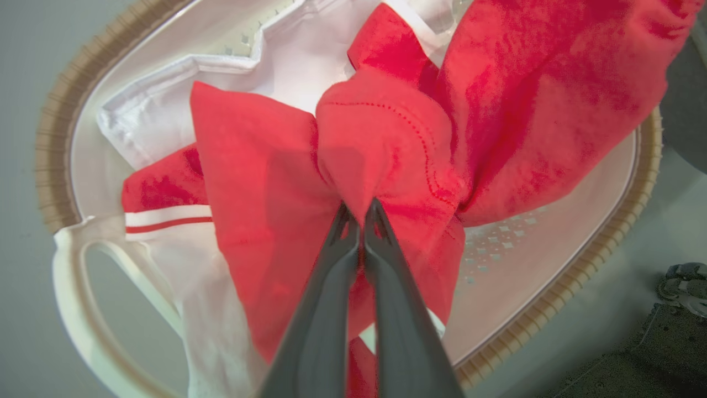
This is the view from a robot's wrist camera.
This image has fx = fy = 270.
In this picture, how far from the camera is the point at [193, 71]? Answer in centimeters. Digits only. 16.7
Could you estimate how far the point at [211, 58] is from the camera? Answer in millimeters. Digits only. 171
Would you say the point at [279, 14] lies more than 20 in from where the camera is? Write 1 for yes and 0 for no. 0
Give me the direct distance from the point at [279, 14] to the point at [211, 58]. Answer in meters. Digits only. 0.061
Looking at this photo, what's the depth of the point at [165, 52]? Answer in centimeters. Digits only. 15.1
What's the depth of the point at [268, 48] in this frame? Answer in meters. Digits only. 0.200
